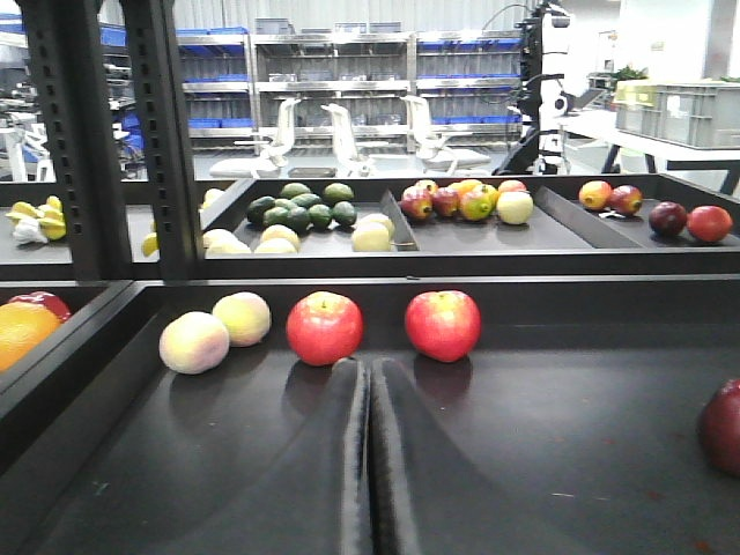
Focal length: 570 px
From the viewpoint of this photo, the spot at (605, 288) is eighty-four centimetres away.
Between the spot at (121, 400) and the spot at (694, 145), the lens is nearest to the spot at (121, 400).
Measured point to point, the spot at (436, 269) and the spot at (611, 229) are forty-four centimetres apart.
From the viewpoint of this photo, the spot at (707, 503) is fifty centimetres away.
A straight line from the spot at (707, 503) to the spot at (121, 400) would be sixty centimetres long.
